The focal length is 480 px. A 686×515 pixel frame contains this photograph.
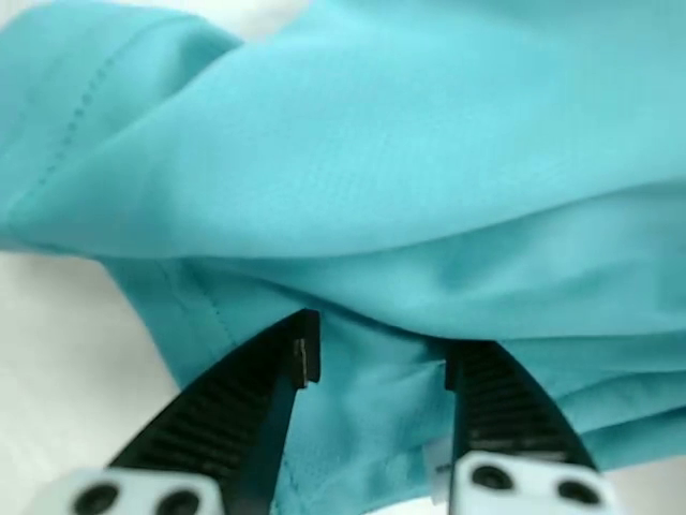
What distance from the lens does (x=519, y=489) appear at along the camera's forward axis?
71 mm

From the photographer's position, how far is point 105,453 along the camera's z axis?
0.144 m

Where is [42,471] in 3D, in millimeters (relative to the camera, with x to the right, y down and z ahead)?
(-91, 65, 146)

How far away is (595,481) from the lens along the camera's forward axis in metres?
0.072

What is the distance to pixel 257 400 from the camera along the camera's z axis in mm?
95

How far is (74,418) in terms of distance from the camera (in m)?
0.139

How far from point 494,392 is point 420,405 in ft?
0.131

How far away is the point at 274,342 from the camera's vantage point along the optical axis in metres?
0.113

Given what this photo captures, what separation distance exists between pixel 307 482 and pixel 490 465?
7.7cm

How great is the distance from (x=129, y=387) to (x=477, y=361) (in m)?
0.095

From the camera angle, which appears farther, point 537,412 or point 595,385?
point 595,385

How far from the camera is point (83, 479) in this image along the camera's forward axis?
73mm

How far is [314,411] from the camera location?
0.445 feet

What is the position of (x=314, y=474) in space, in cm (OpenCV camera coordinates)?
(-0.8, 6.1, 13.7)

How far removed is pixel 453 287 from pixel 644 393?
0.065 metres

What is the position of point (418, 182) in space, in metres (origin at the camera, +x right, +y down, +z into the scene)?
(0.014, -0.014, 0.088)

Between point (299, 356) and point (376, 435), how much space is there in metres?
0.039

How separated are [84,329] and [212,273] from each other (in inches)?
1.50

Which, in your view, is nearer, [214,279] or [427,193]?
[427,193]

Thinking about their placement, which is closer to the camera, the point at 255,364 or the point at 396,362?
the point at 255,364

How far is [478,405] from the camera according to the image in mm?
95
